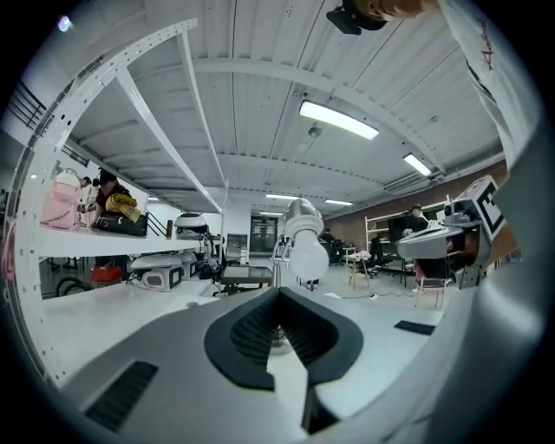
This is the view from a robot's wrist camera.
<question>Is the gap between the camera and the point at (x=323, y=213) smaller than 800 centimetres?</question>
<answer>yep</answer>
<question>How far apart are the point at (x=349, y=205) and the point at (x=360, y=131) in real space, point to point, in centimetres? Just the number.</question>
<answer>397.8</answer>
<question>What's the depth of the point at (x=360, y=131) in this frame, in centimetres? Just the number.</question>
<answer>137.9</answer>
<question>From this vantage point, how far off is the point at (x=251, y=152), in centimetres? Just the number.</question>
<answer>256.5</answer>
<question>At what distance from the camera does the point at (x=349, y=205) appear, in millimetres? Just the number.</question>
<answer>4846</answer>
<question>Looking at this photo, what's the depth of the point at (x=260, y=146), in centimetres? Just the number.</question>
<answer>237.5</answer>
